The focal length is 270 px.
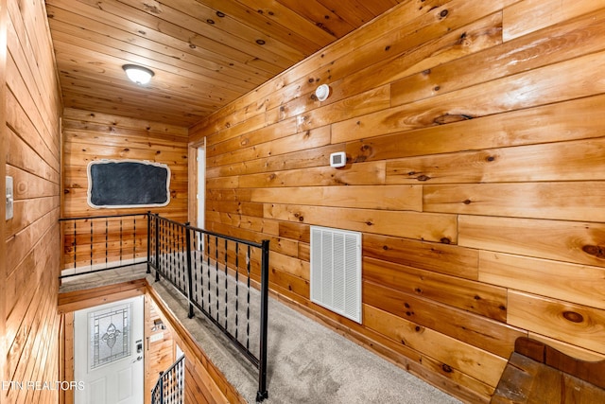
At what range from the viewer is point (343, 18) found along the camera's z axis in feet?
6.27

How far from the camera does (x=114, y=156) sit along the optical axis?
13.5 feet

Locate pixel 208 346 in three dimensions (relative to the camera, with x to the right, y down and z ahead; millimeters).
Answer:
(-666, 1024, 1883)

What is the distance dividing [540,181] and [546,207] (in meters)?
0.12

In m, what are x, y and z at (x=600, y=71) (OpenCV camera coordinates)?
(1.24, -0.54, 1.10)

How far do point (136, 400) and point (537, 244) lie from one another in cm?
621

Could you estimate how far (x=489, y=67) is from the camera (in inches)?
54.4

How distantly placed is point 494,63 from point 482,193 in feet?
2.18

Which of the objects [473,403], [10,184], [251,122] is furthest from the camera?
[251,122]

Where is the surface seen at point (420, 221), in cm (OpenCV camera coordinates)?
(72, 12, 164)

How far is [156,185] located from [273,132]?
2.75 m

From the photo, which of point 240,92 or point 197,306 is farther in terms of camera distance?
point 240,92

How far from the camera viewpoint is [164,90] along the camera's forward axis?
10.3ft

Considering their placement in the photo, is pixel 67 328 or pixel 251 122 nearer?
pixel 251 122

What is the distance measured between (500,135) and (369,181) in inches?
31.3

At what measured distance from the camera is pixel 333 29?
203cm

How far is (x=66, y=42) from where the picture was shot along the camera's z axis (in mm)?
2156

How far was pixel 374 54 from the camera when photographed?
6.22 ft

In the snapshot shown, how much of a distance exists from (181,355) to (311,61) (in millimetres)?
5565

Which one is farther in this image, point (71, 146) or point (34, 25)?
point (71, 146)

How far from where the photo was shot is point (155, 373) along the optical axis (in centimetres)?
495

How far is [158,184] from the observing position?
4.47 m

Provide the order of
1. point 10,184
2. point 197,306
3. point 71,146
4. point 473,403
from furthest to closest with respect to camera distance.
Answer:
point 71,146
point 197,306
point 473,403
point 10,184
